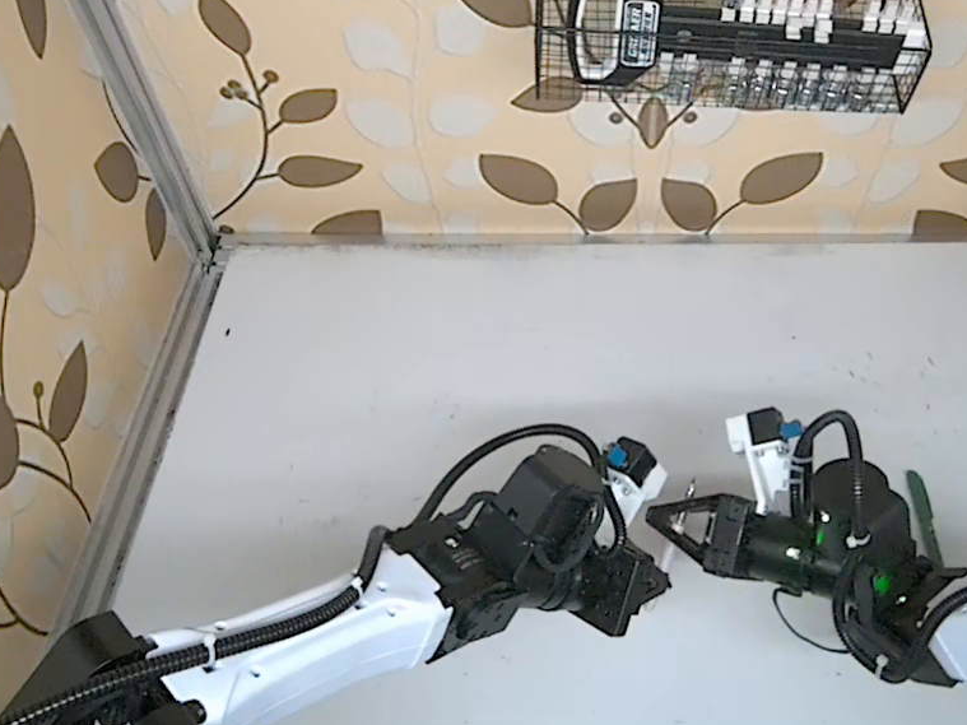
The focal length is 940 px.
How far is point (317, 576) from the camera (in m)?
0.56
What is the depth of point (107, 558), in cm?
98.4
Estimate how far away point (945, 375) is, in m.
1.09
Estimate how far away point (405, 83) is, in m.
1.08
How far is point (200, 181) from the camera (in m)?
1.20
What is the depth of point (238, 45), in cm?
104.8
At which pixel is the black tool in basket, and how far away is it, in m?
(621, 32), 0.854 m
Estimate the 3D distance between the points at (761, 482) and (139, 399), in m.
0.77
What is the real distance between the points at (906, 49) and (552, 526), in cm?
53.4
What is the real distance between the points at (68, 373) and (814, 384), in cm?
80.5
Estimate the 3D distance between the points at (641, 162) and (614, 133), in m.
0.06
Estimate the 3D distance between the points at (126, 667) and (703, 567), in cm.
44.5
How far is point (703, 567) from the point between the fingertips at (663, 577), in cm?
7.0
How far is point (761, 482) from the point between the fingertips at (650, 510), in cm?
11.1
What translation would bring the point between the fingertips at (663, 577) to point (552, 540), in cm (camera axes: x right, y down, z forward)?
-9.1, -6.7, -15.8
